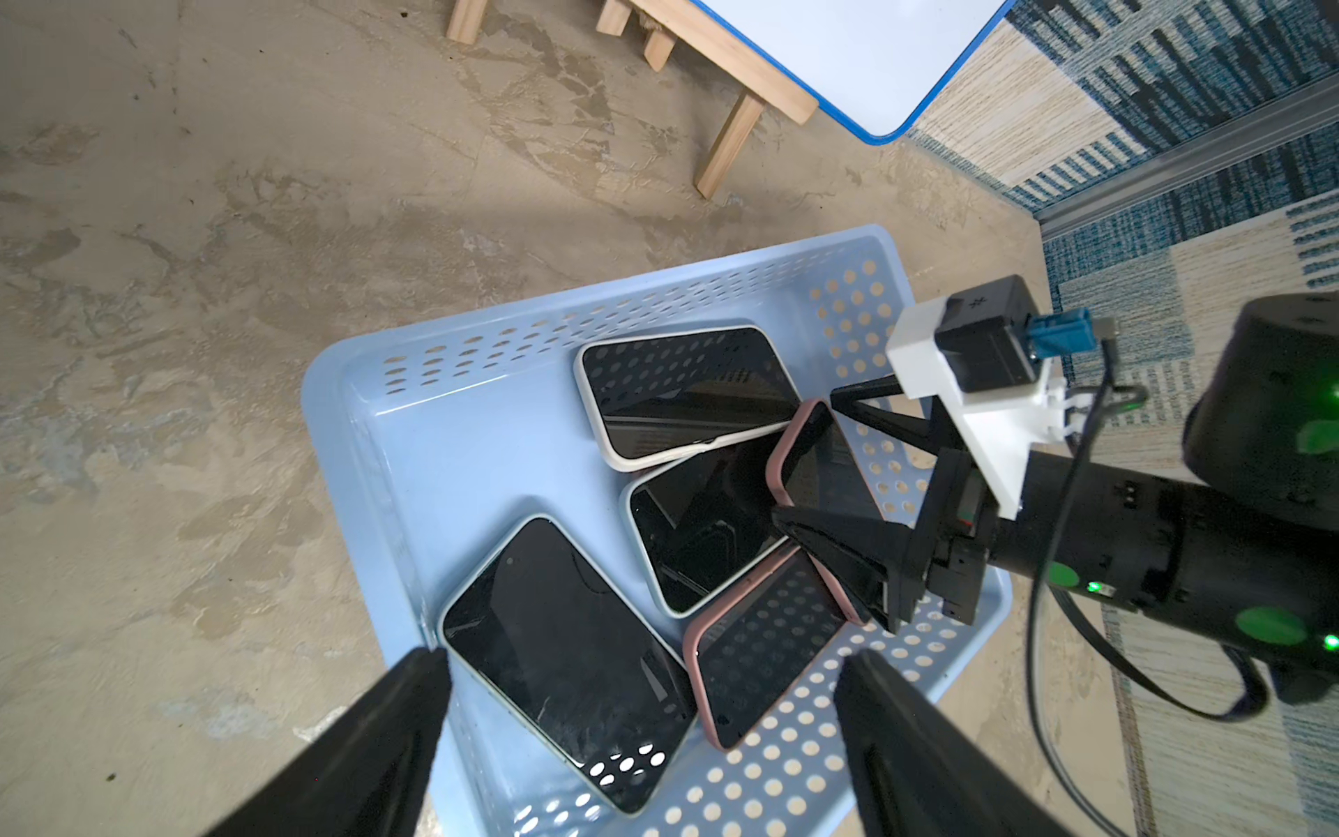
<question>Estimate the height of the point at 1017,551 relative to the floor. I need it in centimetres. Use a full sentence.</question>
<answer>The point at 1017,551 is 14 centimeters above the floor.</answer>
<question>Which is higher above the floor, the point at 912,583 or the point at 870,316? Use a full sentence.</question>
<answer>Of the point at 912,583 and the point at 870,316, the point at 912,583 is higher.</answer>
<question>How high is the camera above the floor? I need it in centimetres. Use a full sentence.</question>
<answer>The lens's height over the floor is 26 centimeters.</answer>
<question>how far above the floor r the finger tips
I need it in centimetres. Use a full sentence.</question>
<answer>The tool tip's height over the floor is 16 centimeters.</answer>
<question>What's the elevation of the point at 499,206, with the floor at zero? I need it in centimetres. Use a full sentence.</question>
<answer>Measured up from the floor, the point at 499,206 is at 0 centimeters.</answer>
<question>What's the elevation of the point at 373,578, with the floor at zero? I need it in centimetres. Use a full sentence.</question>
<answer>Relative to the floor, the height of the point at 373,578 is 9 centimeters.</answer>
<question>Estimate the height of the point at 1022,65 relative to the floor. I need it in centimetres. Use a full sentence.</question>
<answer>Measured up from the floor, the point at 1022,65 is at 8 centimeters.</answer>
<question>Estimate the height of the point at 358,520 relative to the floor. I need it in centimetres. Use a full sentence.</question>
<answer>The point at 358,520 is 9 centimeters above the floor.</answer>
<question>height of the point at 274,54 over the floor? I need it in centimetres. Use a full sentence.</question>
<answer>The point at 274,54 is 0 centimeters above the floor.</answer>
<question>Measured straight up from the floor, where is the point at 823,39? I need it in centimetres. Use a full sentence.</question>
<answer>The point at 823,39 is 11 centimeters above the floor.</answer>
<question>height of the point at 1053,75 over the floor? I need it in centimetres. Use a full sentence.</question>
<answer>Measured up from the floor, the point at 1053,75 is at 9 centimeters.</answer>
